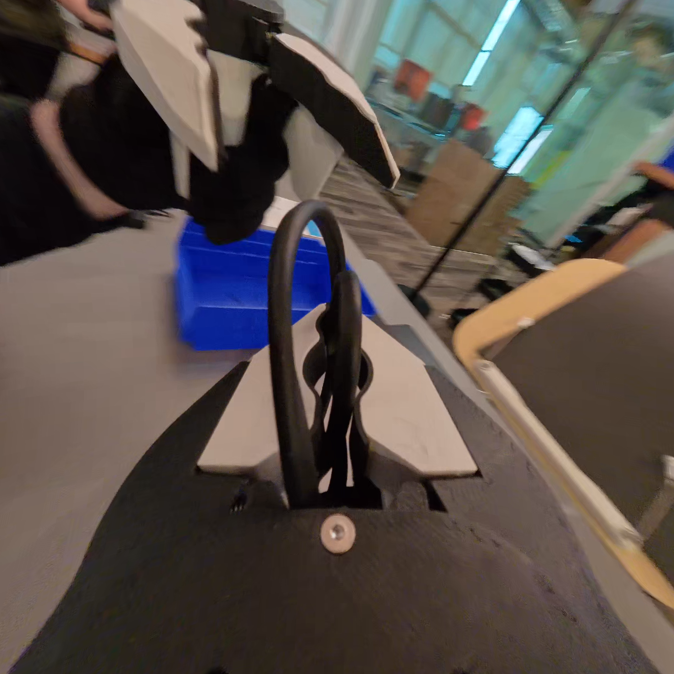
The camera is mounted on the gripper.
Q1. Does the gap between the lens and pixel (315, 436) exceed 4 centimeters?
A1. Yes.

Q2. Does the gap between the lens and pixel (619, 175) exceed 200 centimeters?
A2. Yes.

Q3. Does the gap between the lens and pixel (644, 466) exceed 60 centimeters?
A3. No.

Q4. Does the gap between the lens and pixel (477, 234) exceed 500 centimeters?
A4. No.

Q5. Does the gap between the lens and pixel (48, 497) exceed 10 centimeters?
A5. Yes.

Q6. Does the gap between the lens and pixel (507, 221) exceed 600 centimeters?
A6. No.

